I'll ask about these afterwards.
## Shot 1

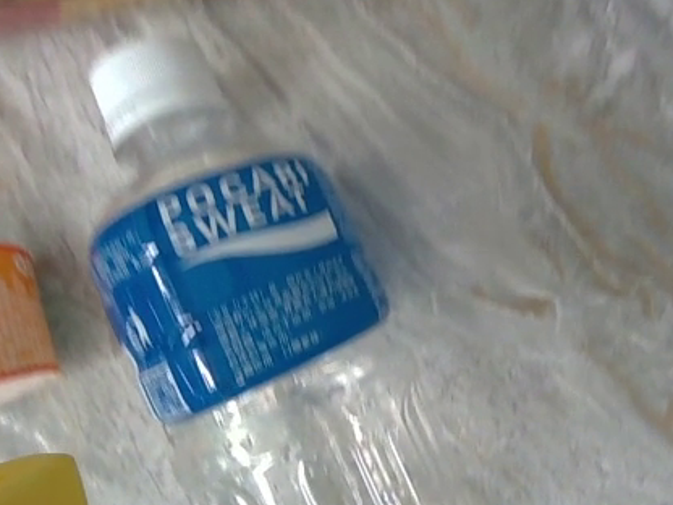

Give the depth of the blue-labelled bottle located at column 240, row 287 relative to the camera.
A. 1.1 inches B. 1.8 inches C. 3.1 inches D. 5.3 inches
D
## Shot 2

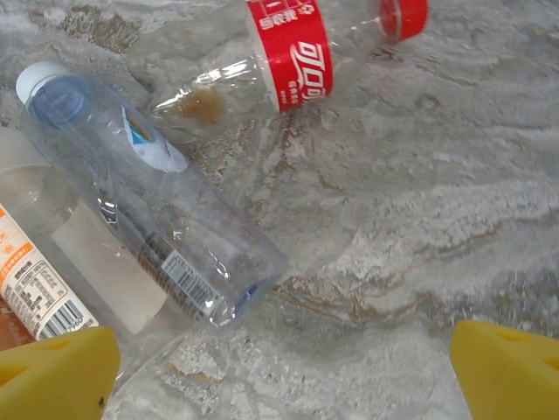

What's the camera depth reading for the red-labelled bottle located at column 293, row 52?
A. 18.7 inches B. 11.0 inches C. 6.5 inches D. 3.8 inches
C
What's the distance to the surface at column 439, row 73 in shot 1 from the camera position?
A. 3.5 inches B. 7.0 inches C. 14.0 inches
B
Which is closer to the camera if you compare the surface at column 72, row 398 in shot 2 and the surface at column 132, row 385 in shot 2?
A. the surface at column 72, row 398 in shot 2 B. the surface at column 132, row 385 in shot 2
A
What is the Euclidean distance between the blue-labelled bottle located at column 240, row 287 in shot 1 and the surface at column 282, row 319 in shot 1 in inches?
0.4 inches
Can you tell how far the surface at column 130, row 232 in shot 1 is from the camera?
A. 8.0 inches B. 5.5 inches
B
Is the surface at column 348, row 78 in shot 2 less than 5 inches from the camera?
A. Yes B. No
B
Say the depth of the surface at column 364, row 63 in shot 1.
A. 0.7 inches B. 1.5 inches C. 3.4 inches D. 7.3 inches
D
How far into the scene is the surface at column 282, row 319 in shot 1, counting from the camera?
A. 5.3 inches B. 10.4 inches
A
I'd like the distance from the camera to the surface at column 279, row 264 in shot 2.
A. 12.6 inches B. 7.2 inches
B
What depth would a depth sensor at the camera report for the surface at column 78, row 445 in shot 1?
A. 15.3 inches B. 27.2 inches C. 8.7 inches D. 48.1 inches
C
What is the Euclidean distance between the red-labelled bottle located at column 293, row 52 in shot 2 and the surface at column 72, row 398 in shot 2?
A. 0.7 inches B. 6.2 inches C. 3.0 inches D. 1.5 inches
B
